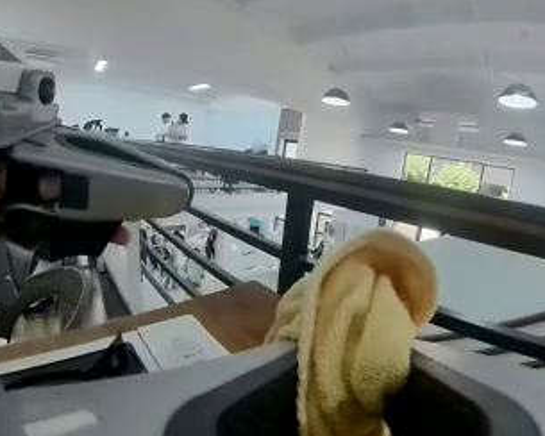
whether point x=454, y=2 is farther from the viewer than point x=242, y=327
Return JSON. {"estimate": true}
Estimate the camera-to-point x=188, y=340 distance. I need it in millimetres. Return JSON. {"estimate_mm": 307}
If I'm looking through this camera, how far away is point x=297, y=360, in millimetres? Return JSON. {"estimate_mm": 84}
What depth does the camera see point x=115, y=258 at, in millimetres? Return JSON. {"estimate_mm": 2024}
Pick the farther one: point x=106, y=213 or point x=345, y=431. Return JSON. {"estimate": "point x=106, y=213"}
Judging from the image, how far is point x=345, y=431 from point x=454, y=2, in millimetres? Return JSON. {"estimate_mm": 4444}
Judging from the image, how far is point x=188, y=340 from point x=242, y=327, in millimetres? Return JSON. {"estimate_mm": 179}
